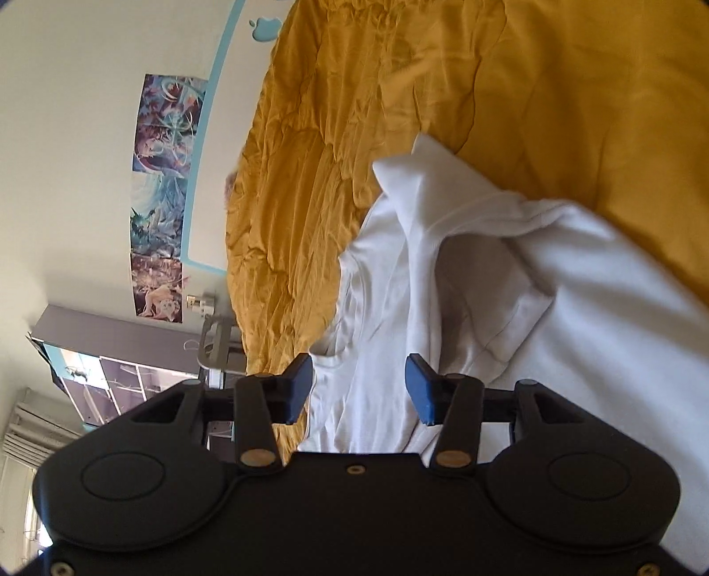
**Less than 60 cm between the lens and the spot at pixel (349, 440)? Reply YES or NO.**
YES.

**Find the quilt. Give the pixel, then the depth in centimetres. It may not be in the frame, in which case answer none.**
(399, 89), 38.6 cm

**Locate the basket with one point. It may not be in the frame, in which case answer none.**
none

